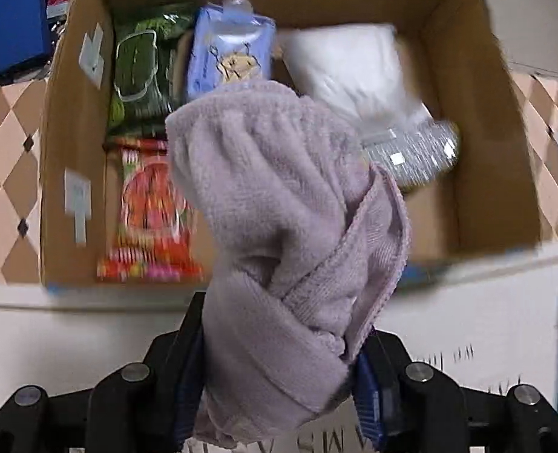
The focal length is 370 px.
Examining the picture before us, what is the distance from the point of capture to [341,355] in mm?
87

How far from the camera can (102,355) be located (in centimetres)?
27.5

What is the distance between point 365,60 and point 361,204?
0.225 metres

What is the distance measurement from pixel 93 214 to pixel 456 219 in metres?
0.312

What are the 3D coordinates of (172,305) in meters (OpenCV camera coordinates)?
(-0.085, 0.064, 0.288)

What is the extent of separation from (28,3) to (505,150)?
30.87 inches

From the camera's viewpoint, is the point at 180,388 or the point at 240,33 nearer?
the point at 180,388

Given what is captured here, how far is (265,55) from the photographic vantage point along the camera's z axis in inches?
11.29

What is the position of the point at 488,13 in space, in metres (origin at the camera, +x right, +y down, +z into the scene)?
(0.174, -0.171, 0.232)

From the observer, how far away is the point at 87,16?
0.223 m

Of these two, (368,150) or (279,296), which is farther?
(368,150)

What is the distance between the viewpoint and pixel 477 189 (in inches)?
11.27

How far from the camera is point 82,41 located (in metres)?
0.223

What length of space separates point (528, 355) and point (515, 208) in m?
0.196

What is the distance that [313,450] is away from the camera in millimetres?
286

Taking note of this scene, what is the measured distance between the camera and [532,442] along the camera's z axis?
0.049 metres

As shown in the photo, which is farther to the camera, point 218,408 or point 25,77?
point 25,77
